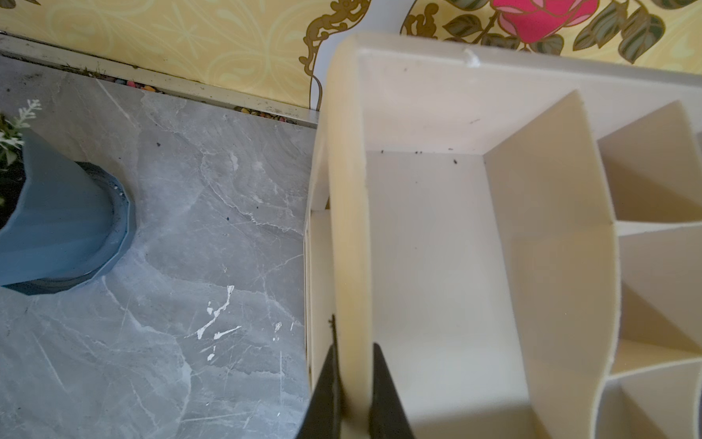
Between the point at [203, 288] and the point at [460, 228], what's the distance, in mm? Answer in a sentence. The actual distance between the point at [203, 288] and the point at [460, 228] is close to 286 mm.
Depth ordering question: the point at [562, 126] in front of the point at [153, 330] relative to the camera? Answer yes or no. Yes
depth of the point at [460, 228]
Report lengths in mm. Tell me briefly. The scene depth at the point at [460, 228] is 172 mm.
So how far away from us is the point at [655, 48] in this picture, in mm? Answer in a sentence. The point at [655, 48] lies at roughly 253 mm from the camera.
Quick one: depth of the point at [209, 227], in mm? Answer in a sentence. The camera is separated from the point at [209, 227] by 321 mm.
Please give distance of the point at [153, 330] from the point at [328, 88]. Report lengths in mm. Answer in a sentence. From the point at [153, 330] to the point at [328, 88] it is 330 mm.
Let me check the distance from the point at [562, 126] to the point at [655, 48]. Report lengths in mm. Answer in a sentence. The distance from the point at [562, 126] to the point at [655, 48] is 261 mm.
